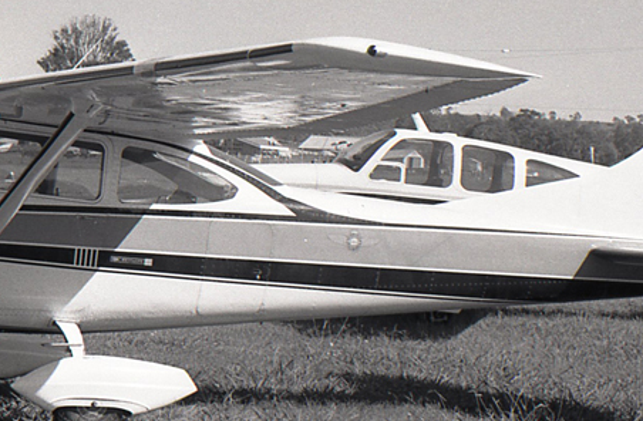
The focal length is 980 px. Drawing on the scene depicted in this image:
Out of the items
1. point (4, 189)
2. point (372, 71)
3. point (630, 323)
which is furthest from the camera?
point (630, 323)

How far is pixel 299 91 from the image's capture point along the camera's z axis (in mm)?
5165

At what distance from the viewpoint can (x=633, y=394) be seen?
7.81m

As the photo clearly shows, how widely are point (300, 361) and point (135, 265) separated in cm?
241

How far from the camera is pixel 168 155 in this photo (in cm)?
637

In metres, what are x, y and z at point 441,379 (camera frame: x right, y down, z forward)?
(0.94, 1.34, 8.01)

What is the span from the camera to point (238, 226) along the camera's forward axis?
255 inches

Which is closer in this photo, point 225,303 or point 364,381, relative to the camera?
point 225,303

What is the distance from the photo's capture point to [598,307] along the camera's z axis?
13.3 m

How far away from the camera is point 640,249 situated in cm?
713

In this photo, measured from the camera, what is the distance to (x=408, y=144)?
12038 mm

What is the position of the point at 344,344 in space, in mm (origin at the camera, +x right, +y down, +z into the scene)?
(202, 1241, 9163)

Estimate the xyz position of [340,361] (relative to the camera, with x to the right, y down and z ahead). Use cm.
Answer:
(15, 128, 836)

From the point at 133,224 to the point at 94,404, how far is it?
3.89ft

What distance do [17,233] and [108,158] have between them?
2.46 ft

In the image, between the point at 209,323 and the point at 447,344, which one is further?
the point at 447,344

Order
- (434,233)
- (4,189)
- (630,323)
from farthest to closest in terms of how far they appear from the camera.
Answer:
(630,323)
(434,233)
(4,189)

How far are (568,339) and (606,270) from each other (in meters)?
3.15

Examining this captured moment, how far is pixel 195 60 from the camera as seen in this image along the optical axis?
178 inches

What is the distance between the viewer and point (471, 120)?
1187 inches

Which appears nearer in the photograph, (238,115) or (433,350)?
(238,115)

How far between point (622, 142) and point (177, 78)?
28804mm

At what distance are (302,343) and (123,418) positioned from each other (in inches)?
130
